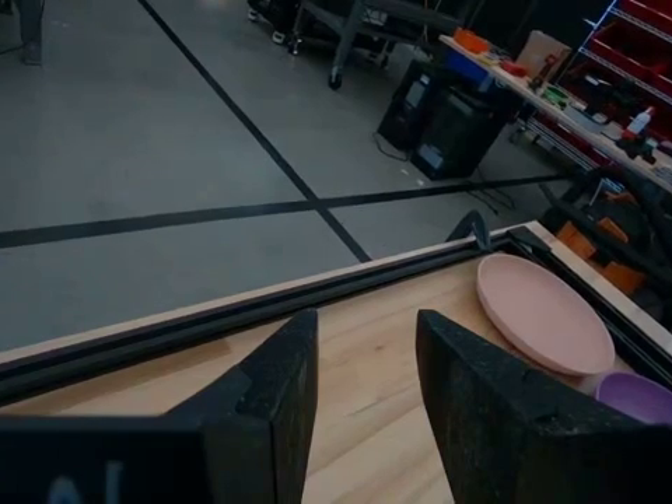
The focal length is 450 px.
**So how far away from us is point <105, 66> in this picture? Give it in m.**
2.45 m

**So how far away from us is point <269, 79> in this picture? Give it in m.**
3.27 m

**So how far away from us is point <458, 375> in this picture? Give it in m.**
0.08 m

